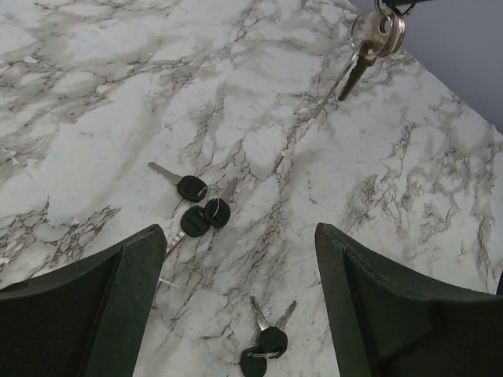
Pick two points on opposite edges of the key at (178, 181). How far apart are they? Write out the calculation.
True span ≈ 5.9 cm
Opposite edges: (151, 168), (205, 195)
Span in the image = √((205 − 151)² + (195 − 168)²) = 60 px
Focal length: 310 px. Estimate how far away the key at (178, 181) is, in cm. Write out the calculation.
Depth = focal length × true span ÷ span in the image = 310 × 5.9 ÷ 60 = 30.5 cm
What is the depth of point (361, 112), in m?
0.442
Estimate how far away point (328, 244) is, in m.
0.126
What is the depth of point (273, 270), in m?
0.298
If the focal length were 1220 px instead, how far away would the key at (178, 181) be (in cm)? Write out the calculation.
Depth = focal length × true span ÷ span in the image = 1220 × 5.9 ÷ 60 = 120.0 cm
